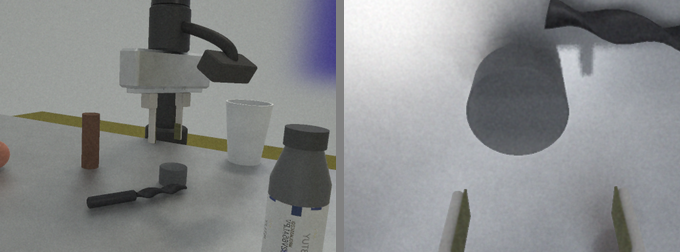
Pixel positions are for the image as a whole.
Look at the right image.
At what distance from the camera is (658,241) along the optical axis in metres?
0.21

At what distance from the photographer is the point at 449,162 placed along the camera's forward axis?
7.32 inches

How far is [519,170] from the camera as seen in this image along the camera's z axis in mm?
187

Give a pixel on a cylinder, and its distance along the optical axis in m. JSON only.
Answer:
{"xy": [518, 100], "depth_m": 0.141}

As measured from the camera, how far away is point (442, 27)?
0.497 feet

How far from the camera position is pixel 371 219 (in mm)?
206

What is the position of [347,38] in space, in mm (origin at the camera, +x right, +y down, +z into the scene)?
(-63, -34, 156)

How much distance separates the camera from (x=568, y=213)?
0.659 feet

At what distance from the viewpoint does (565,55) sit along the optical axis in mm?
156

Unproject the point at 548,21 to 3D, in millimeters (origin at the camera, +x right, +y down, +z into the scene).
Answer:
(13, -38, 140)

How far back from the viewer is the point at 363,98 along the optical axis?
0.17 meters
